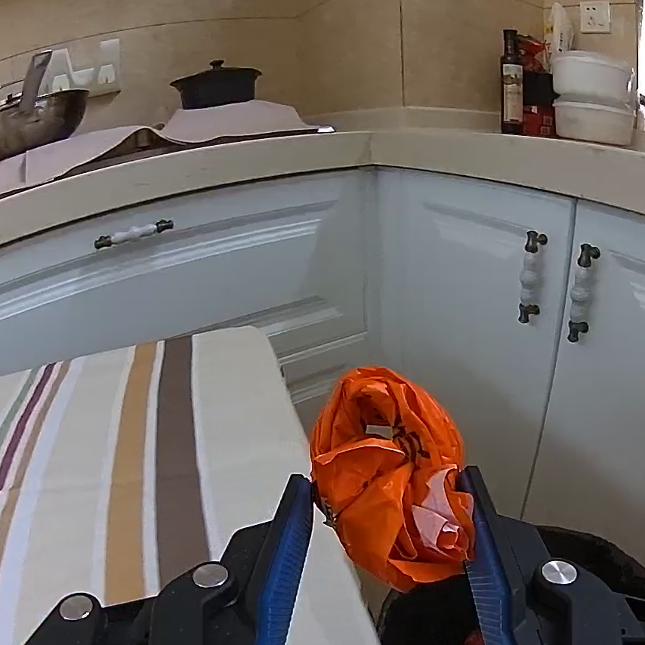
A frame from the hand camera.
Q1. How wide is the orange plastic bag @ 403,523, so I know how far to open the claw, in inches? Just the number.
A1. 1.4

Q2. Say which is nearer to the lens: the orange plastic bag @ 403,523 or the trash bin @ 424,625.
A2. orange plastic bag

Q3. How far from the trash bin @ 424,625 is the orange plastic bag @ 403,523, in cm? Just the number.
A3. 37.6

